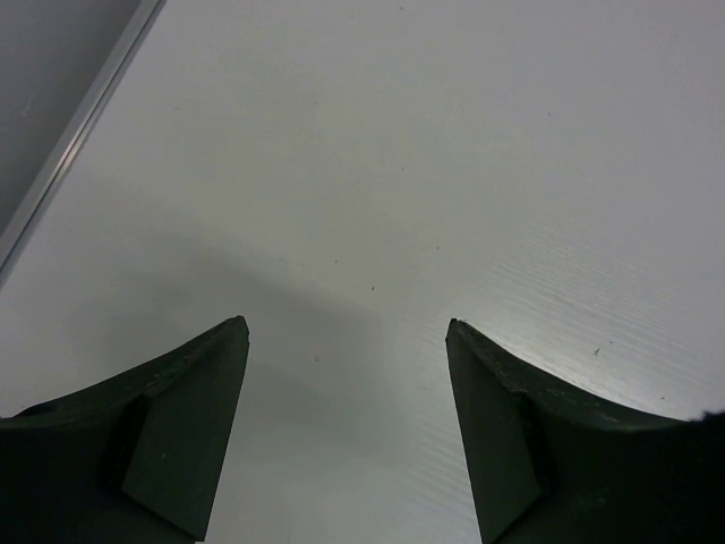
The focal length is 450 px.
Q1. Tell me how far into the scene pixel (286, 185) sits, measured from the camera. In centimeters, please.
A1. 24.6 cm

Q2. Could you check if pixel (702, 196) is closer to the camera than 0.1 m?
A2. no

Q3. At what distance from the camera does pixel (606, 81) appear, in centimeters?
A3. 25.3 cm

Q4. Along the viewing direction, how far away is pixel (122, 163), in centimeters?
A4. 24.8 cm

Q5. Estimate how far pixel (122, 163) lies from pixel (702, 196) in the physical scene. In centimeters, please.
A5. 32.4 cm

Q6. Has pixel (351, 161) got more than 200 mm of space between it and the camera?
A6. yes

